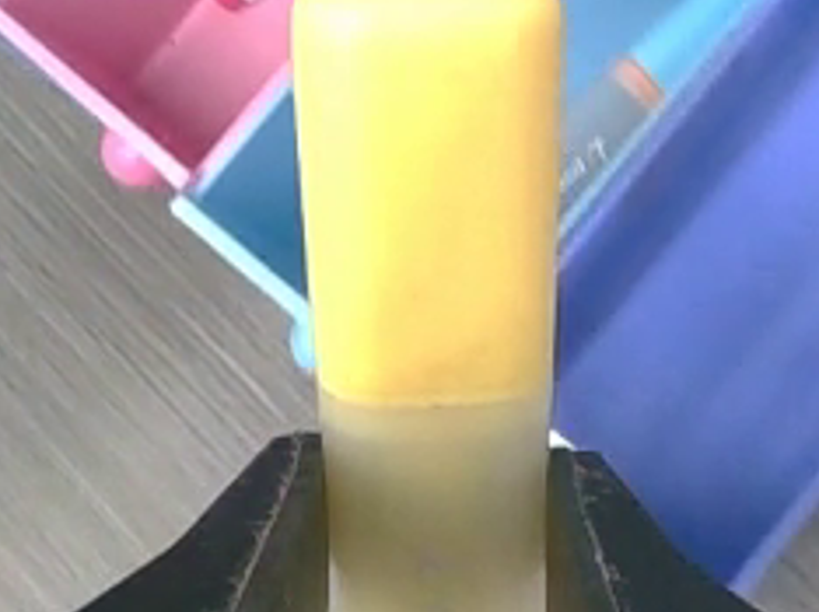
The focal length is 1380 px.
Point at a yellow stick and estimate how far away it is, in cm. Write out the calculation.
Position in the image: (432, 351)
Endpoints: (320, 423), (547, 423)
Apparent size = 547 - 320 = 227 px
Physical size: about 2.2 cm
Distance = focal length * physical size / apparent size = 1380 * 2.2 / 227 = 13.4 cm
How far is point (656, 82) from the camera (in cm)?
35.7
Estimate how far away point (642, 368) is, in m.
0.358
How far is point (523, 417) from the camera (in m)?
0.130
